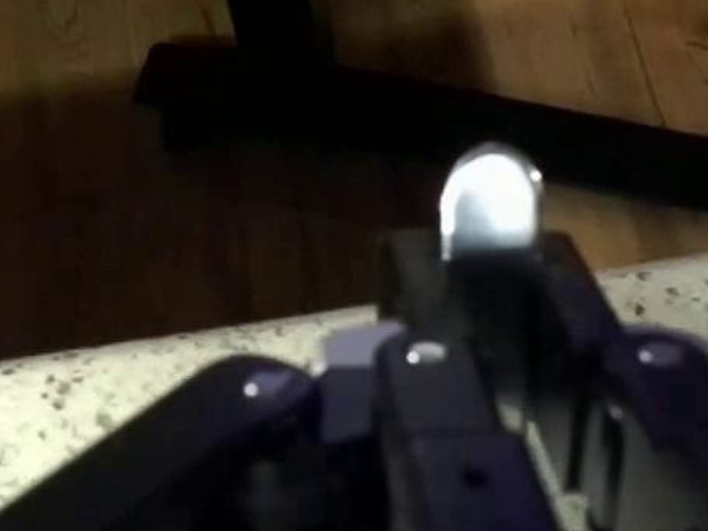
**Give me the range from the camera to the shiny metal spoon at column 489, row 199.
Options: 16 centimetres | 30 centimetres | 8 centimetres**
16 centimetres

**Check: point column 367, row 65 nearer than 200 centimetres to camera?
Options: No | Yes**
Yes

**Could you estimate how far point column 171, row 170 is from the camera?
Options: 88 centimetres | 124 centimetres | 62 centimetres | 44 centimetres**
124 centimetres

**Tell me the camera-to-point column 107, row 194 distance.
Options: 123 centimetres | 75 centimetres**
123 centimetres

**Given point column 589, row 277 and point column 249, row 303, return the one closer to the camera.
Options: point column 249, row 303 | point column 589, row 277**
point column 589, row 277

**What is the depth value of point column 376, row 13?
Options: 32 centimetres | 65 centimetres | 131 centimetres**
131 centimetres

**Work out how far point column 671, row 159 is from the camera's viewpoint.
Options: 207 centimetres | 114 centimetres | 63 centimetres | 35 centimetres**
114 centimetres

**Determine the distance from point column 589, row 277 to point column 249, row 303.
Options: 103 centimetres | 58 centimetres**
103 centimetres

